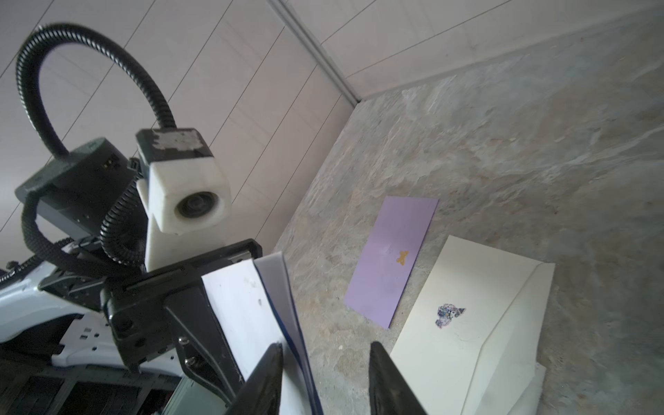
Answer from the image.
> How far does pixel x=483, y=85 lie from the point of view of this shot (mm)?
442 millimetres
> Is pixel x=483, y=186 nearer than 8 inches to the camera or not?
No
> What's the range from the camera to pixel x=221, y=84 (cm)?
66 centimetres
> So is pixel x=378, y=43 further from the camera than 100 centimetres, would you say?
No
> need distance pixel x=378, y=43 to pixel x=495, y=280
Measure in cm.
59 centimetres
